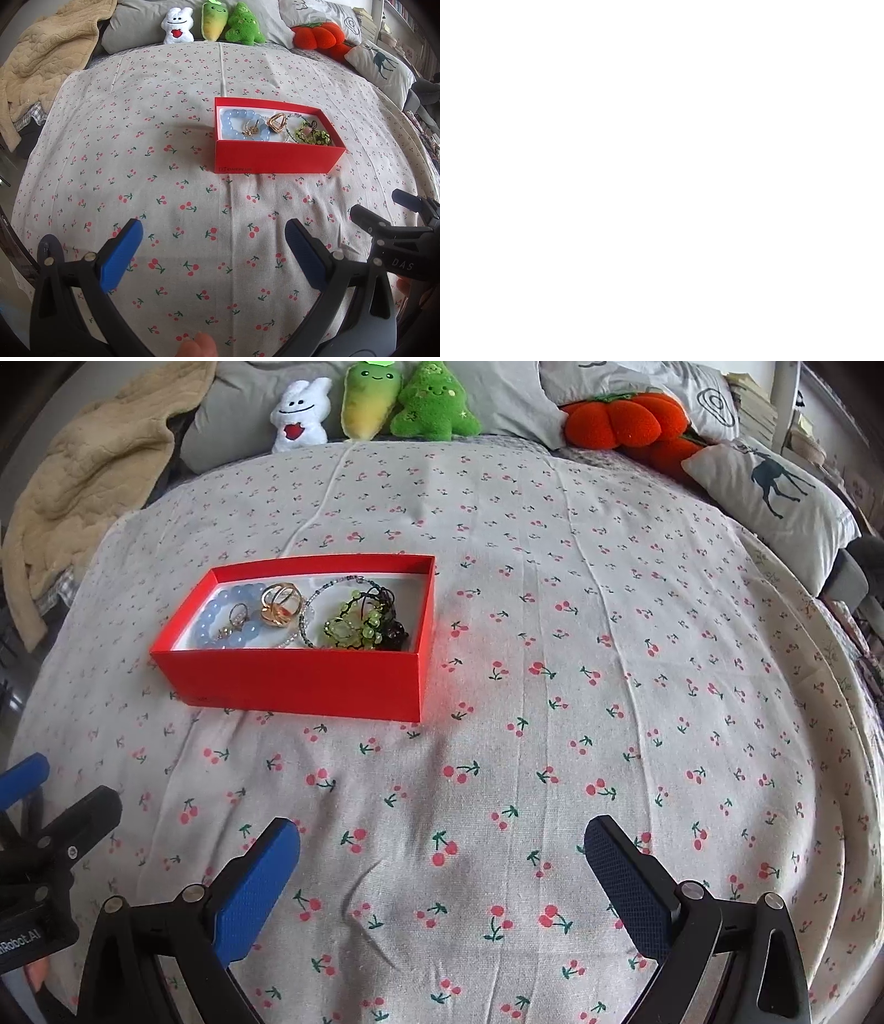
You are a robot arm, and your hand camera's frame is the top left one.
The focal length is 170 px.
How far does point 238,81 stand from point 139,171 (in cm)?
28.6

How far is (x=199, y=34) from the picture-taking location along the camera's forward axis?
484 mm

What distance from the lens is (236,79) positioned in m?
0.346

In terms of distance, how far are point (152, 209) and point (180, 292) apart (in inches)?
3.85

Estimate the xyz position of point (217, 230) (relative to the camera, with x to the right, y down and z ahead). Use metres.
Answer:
(0.005, 0.062, 0.173)

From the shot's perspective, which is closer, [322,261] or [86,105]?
[322,261]

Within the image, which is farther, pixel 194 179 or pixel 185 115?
pixel 185 115

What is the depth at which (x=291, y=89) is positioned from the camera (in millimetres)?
341

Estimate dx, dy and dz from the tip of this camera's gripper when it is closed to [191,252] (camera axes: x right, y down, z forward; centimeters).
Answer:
(-2.1, 4.6, 2.8)

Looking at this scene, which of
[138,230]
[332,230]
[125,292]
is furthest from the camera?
[332,230]

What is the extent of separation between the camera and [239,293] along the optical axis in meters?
0.132

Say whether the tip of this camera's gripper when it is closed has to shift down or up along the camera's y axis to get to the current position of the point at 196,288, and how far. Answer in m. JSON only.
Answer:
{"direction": "down", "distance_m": 0.076}

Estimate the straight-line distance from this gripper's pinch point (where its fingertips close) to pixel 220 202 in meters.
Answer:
0.062

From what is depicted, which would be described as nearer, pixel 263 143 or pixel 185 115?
pixel 263 143

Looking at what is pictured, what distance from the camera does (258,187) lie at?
8.13 inches

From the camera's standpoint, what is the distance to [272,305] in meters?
0.121

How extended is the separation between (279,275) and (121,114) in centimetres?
35.8

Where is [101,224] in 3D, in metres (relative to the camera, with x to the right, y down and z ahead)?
(-0.136, 0.063, 0.169)

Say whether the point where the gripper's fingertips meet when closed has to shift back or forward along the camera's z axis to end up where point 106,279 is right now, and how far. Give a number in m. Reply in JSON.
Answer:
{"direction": "back", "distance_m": 0.078}

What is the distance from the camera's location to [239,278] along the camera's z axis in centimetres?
14.1

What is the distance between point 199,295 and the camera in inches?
5.15

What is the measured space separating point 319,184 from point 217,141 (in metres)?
0.158

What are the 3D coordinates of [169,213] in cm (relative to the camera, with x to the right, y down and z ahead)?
(-4.9, 4.6, 18.2)

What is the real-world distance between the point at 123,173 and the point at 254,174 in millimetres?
176

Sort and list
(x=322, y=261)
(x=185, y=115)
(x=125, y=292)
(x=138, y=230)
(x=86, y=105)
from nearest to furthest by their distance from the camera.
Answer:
(x=322, y=261)
(x=138, y=230)
(x=125, y=292)
(x=185, y=115)
(x=86, y=105)

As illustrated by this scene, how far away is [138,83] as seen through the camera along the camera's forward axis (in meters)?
0.336

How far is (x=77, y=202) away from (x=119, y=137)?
124 mm
